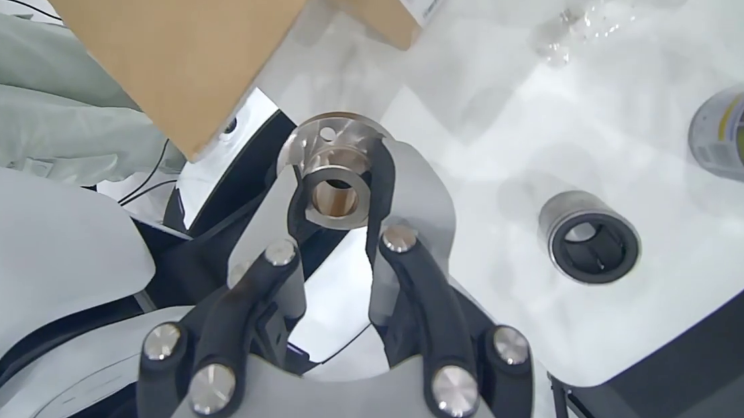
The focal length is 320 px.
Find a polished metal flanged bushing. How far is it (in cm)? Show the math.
Location: (329, 149)
Edges: (313, 222), (342, 112)
Size in pixels = sqrt((342 - 313)^2 + (222 - 112)^2) = 114 px
Real size: about 4.8 cm
Depth = focal length * real size / size in pixels = 320 * 4.8 / 114 = 13.5 cm
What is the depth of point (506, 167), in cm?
27.8
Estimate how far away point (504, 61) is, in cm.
27.0
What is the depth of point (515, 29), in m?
0.26
